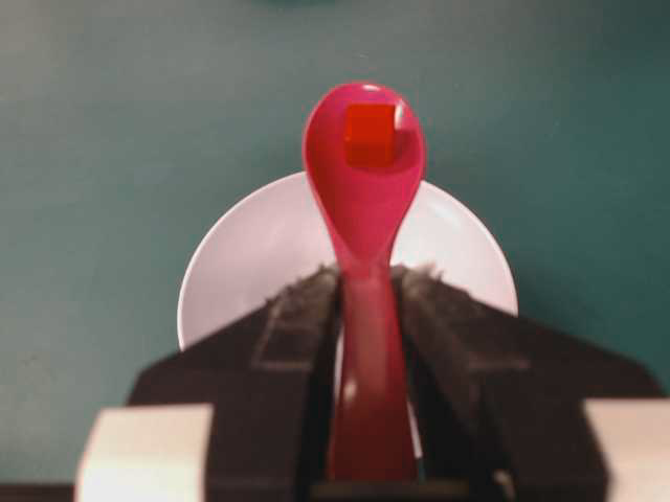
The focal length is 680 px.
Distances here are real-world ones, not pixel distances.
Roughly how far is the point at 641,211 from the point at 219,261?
0.253 metres

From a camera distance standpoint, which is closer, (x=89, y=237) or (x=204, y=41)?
(x=89, y=237)

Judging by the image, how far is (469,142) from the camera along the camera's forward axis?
0.439 m

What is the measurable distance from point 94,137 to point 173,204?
8.3cm

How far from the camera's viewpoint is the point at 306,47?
0.491 metres

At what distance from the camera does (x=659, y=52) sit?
1.565 feet

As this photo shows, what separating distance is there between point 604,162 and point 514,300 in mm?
175

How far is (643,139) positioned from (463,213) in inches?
7.11

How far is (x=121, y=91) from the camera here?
1.557 feet

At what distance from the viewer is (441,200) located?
1.106 ft

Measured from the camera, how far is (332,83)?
47.2 centimetres

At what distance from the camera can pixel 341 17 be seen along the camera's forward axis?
1.659 feet

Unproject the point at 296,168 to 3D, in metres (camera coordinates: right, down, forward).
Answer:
(-0.022, -0.059, 0.432)

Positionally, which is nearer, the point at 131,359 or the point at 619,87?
the point at 131,359

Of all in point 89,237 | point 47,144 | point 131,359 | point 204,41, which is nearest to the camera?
point 131,359

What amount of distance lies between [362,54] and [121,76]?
6.75 inches

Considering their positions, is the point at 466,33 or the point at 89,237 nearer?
the point at 89,237

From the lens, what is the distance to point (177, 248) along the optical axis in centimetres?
40.4

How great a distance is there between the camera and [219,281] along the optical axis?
0.333 m

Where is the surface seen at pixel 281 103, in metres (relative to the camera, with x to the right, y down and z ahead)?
(-0.034, -0.108, 0.463)

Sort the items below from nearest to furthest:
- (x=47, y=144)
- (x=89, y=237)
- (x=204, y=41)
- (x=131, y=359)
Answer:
1. (x=131, y=359)
2. (x=89, y=237)
3. (x=47, y=144)
4. (x=204, y=41)

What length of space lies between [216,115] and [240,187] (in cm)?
6.6

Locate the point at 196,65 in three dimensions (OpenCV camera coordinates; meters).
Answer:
(-0.096, -0.140, 0.486)
